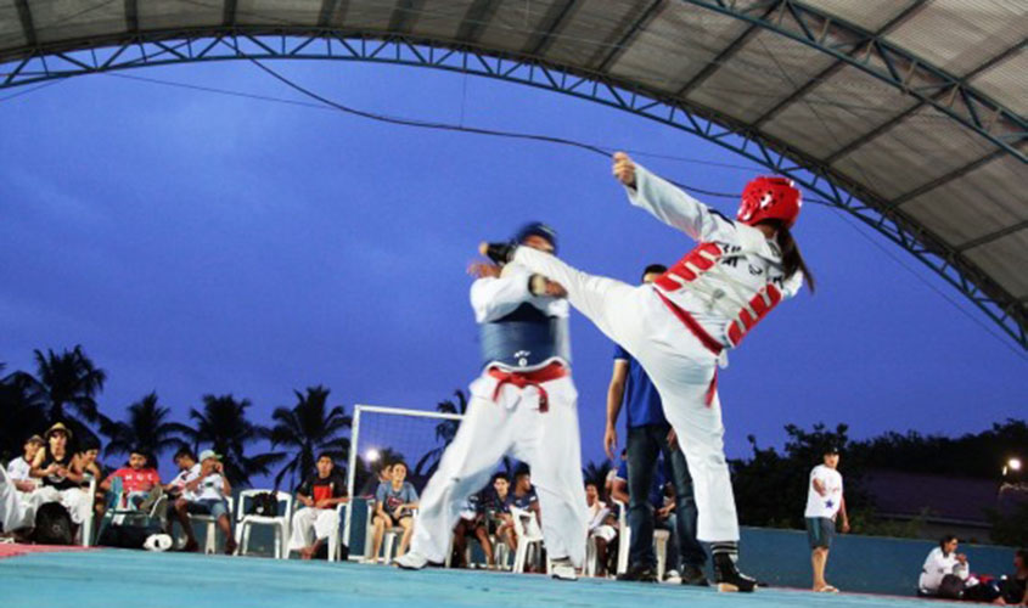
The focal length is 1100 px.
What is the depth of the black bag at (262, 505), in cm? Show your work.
Endpoints: (245, 511), (278, 511)
Actual size ≈ 33.8 cm
Size in the image = 278 - 245 = 33 px
Depth = focal length × actual size / size in the image = 1100 × 33.8 / 33 = 1126.7 cm
